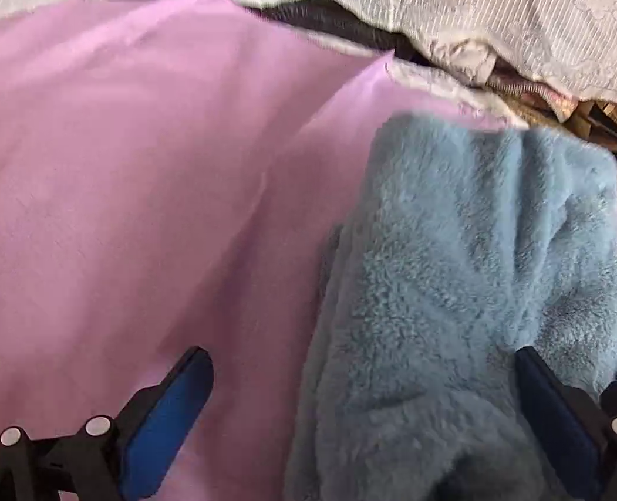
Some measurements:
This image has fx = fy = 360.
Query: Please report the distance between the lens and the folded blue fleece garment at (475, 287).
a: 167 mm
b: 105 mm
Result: b
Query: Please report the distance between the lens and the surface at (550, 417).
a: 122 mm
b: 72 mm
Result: b
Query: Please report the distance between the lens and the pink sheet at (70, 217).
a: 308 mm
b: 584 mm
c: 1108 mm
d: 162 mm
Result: d
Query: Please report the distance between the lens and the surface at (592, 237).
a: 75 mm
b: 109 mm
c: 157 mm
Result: b
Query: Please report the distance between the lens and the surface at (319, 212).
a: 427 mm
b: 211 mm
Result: b
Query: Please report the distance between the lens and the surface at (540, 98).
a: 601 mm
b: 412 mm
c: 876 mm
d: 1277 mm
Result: b
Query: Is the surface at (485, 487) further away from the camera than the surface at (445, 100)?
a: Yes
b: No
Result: b
